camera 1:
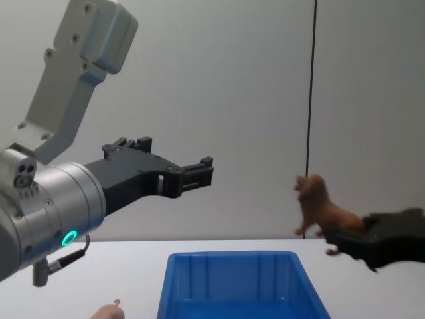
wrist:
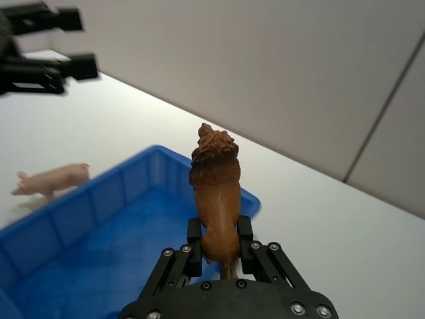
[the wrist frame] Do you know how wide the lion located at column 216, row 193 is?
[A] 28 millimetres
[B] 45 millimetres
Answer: [A]
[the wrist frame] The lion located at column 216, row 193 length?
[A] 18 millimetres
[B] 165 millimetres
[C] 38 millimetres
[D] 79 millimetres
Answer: [D]
